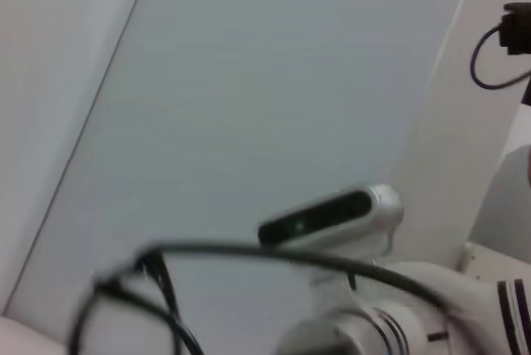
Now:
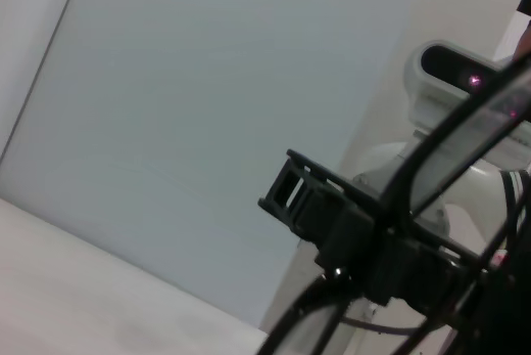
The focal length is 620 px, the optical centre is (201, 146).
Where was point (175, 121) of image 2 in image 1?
[188, 236]
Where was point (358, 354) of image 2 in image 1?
out of view
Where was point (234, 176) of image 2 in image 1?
[250, 290]
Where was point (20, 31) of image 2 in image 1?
[38, 157]
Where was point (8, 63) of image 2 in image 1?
[26, 188]
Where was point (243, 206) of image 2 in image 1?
[261, 320]
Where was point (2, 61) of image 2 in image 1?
[20, 187]
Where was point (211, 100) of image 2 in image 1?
[224, 214]
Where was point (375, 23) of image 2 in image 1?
[378, 133]
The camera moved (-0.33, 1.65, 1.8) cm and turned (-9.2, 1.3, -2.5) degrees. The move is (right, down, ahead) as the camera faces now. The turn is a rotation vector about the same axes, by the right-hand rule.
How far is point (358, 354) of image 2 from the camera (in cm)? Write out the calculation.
Match in image 1: out of view, so can't triangulate
Depth by eye ≈ 172.2 cm
